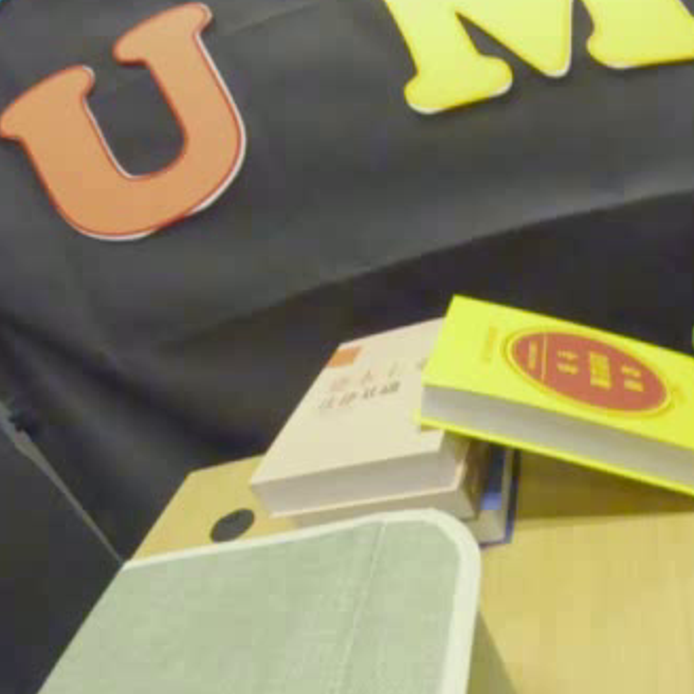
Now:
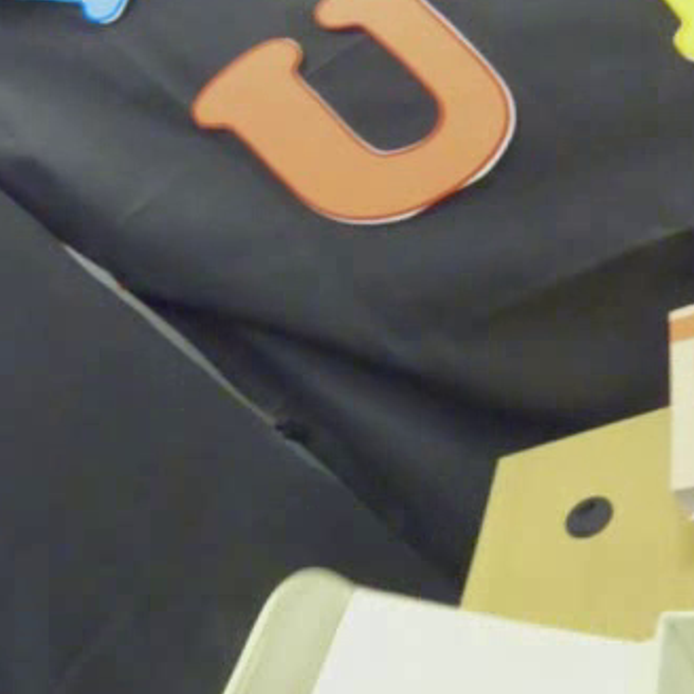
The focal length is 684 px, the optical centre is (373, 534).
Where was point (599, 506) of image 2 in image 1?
[244, 517]
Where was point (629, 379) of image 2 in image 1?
hidden
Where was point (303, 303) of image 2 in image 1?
[42, 305]
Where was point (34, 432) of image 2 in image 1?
out of view
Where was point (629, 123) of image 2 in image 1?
[347, 165]
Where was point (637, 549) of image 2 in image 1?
[255, 554]
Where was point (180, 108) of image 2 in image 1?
out of view
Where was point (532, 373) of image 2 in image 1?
[222, 392]
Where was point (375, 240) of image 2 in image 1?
[110, 254]
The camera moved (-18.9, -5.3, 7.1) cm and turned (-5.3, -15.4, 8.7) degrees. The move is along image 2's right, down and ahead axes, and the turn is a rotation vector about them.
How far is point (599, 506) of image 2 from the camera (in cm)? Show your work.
Match in image 1: (244, 517)
Lens distortion: too large to triangulate
Depth by eye ≈ 71.1 cm
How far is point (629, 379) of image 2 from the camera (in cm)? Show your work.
Match in image 1: hidden, so can't triangulate
Depth by eye ≈ 74.4 cm
